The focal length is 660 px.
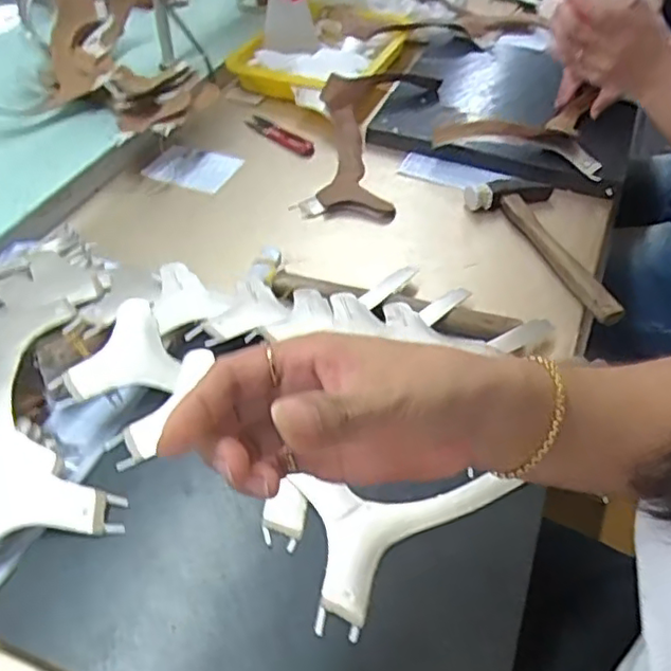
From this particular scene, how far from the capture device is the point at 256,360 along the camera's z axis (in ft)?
0.876

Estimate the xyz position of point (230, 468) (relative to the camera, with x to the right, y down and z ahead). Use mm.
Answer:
(-40, 51, 254)

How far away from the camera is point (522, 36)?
1.011 m

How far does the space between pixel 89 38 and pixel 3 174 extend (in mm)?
313

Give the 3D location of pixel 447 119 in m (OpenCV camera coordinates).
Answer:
(0.136, -0.264, 0.806)

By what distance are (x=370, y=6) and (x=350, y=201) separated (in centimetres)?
43.8

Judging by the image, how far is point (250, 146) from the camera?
785mm

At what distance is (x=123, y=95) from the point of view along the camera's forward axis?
75.0 cm

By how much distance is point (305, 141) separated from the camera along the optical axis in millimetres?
795

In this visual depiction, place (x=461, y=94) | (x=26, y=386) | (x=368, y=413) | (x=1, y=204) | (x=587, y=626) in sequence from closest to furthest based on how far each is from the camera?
(x=368, y=413) < (x=587, y=626) < (x=26, y=386) < (x=1, y=204) < (x=461, y=94)

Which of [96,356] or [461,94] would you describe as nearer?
[96,356]

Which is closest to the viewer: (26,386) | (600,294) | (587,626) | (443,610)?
(443,610)

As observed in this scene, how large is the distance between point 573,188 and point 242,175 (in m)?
0.369

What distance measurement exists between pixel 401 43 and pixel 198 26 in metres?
0.386

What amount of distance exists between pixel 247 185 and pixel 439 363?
21.54 inches

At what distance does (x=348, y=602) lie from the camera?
1.317 ft

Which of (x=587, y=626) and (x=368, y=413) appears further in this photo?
(x=587, y=626)

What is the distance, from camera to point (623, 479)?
0.329 metres

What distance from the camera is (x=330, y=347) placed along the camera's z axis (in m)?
0.272

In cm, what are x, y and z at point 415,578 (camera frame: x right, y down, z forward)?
(5.0, 15.2, 41.4)

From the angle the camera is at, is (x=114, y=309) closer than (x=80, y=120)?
Yes

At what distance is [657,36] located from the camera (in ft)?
2.046

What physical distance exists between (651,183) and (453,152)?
13.09 inches
